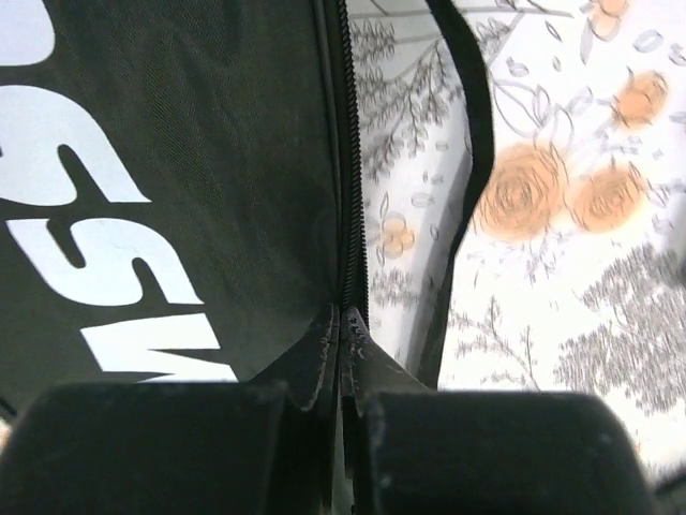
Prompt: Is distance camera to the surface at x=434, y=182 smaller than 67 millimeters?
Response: no

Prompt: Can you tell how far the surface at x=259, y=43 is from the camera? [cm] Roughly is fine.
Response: approximately 13 centimeters

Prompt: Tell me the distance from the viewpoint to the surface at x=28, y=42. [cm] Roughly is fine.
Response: approximately 12 centimeters

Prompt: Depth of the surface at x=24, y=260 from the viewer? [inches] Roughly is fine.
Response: approximately 6 inches

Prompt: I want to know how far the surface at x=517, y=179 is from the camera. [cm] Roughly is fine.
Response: approximately 16 centimeters

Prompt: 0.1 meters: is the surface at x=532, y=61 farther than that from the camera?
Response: yes

